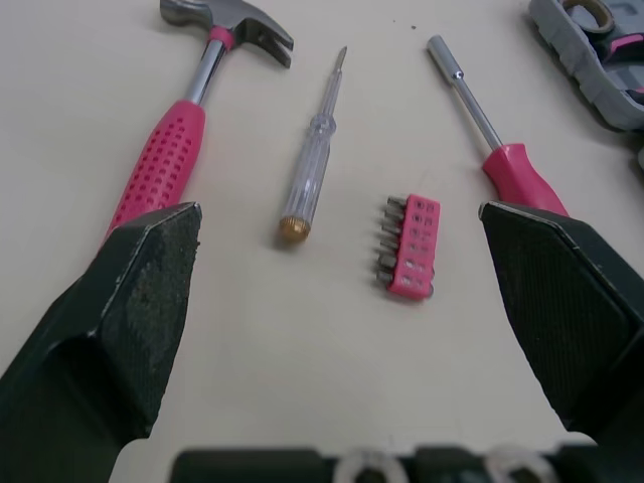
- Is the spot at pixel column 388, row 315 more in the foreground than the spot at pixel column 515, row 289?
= no
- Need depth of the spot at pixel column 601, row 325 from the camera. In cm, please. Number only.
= 6
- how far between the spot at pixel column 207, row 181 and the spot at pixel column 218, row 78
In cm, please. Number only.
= 7
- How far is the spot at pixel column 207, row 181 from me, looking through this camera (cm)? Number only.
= 19
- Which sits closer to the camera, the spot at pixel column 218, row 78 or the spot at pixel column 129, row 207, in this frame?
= spot at pixel column 129, row 207
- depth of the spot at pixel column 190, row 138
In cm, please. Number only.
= 18
